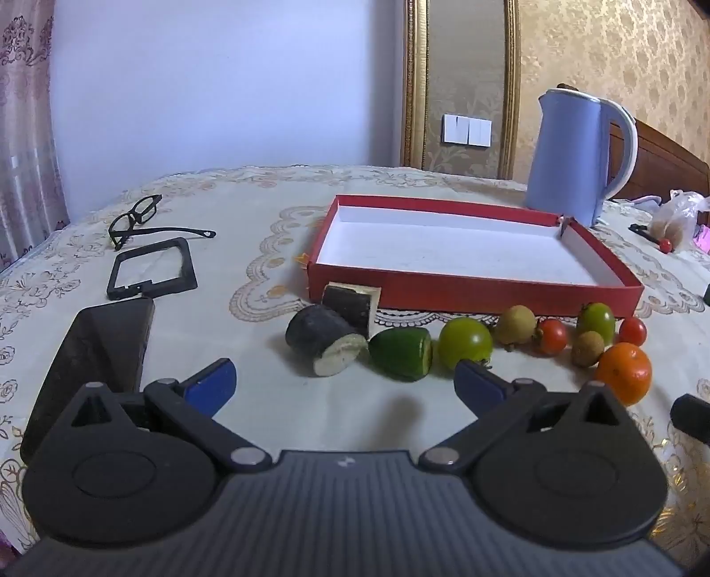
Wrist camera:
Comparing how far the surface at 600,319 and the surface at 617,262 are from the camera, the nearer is the surface at 600,319.
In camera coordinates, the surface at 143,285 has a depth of 263 mm.
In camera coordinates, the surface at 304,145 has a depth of 970 mm.
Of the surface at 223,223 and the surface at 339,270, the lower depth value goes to the surface at 339,270.
